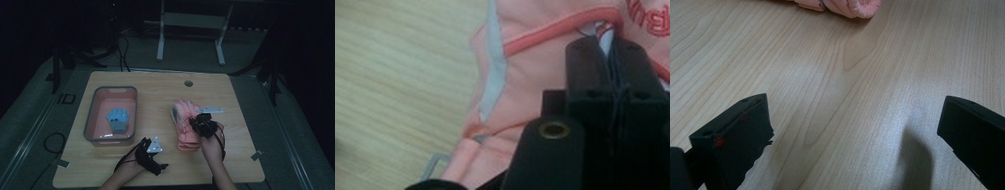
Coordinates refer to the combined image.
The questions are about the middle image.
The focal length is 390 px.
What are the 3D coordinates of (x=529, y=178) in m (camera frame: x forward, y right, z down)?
(0.062, 0.004, 0.013)

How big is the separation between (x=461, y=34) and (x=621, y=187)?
182mm

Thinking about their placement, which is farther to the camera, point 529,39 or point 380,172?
point 380,172

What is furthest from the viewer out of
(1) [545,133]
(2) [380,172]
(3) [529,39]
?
(2) [380,172]

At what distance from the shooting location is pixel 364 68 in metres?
0.252

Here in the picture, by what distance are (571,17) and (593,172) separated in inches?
2.15

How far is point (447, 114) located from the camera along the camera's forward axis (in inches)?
8.96

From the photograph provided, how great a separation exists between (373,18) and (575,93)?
0.708 feet

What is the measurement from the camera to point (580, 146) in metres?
0.068

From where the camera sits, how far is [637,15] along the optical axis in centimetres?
12.7

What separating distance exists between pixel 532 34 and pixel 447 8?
0.147m

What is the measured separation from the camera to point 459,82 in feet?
0.766

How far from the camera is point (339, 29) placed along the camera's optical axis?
26.8 centimetres

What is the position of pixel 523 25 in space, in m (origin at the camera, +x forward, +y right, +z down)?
(0.126, 0.007, -0.023)

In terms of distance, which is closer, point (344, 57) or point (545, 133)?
point (545, 133)

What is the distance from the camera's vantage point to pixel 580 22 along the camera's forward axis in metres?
0.117

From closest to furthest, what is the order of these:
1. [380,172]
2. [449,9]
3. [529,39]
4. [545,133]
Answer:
1. [545,133]
2. [529,39]
3. [380,172]
4. [449,9]

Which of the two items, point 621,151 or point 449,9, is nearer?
point 621,151

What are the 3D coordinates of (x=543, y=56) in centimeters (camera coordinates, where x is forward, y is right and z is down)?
(12.3, 1.3, -1.3)

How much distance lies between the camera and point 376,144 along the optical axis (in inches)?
9.05

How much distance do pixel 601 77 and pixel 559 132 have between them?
0.019 meters

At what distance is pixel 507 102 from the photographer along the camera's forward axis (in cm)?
12.8

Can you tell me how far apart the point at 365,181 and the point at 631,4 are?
0.554 ft
